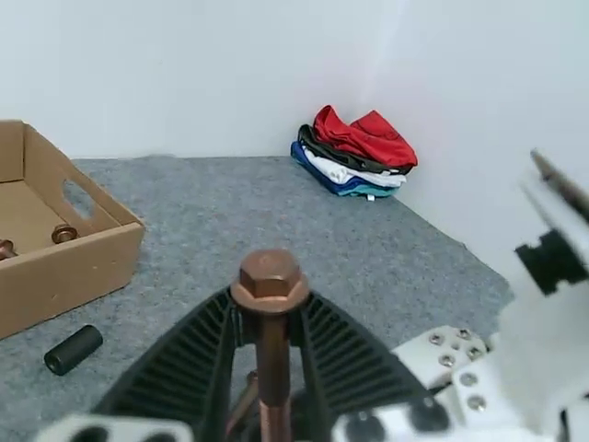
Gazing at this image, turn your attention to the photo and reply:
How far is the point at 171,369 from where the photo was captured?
0.300 feet

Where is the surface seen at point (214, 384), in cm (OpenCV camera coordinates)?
(-1.5, 3.6, 9.0)

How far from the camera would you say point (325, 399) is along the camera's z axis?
8.4 cm

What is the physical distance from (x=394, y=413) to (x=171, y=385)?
4.5 cm

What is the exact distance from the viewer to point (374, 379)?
8.8 cm

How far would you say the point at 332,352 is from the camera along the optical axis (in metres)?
0.098

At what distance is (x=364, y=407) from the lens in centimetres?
8.2

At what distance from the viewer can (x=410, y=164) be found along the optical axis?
74.5 centimetres

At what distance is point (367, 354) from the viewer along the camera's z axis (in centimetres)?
9.6

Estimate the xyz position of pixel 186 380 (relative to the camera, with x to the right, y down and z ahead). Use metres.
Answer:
(-0.021, 0.034, 0.089)

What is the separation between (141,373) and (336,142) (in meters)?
0.688

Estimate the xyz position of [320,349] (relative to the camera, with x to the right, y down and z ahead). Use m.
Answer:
(0.008, 0.031, 0.099)

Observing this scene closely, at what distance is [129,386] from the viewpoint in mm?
86

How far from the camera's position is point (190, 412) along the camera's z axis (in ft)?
0.266
